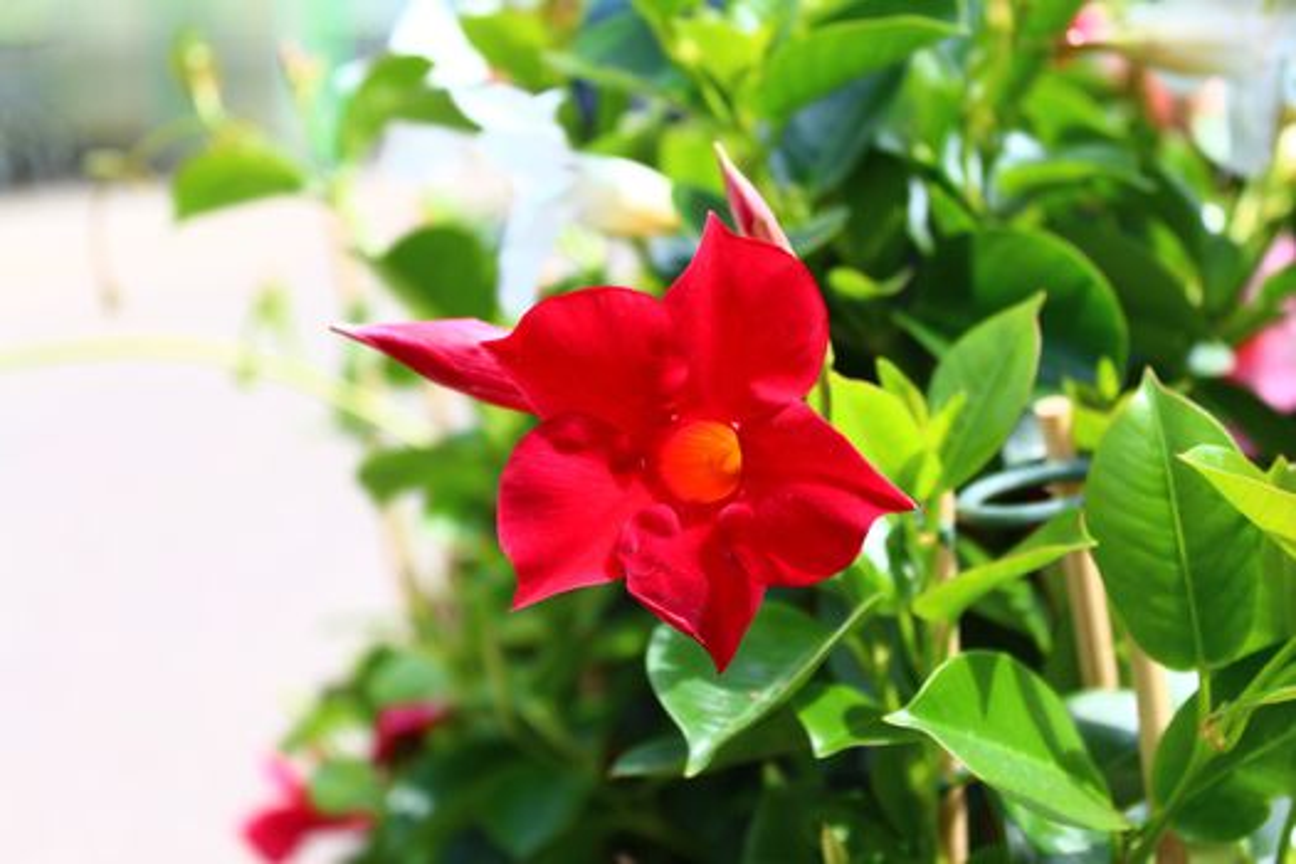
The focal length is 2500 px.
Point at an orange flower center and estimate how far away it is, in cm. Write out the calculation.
Pixel: (702, 460)
Edges: (662, 477), (741, 448)
Size in the image = sqrt((741 - 662)^2 + (477 - 448)^2) = 84 px
Real size ≈ 1.4 cm
Distance = focal length * real size / size in the image = 2500 * 1.4 / 84 = 41.7 cm
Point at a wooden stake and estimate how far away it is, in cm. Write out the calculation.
Pixel: (1080, 564)
Edges: (1050, 396), (1102, 687)
Size in the image = sqrt((1102 - 1050)^2 + (687 - 396)^2) = 296 px
Real size ≈ 5.6 cm
Distance = focal length * real size / size in the image = 2500 * 5.6 / 296 = 47.3 cm
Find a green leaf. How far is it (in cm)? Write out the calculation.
Pixel: (1171, 534)
Edges: (1144, 378), (1205, 665)
Size in the image = sqrt((1205 - 1144)^2 + (665 - 378)^2) = 293 px
Real size ≈ 4.9 cm
Distance = focal length * real size / size in the image = 2500 * 4.9 / 293 = 41.8 cm
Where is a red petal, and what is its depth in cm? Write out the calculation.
Pixel: (749, 324)
Edges: (712, 216), (768, 408)
Size in the image = sqrt((768 - 712)^2 + (408 - 216)^2) = 200 px
Real size ≈ 3.1 cm
Distance = focal length * real size / size in the image = 2500 * 3.1 / 200 = 38.8 cm
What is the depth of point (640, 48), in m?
0.57
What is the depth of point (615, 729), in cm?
67.5
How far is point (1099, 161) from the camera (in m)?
0.55
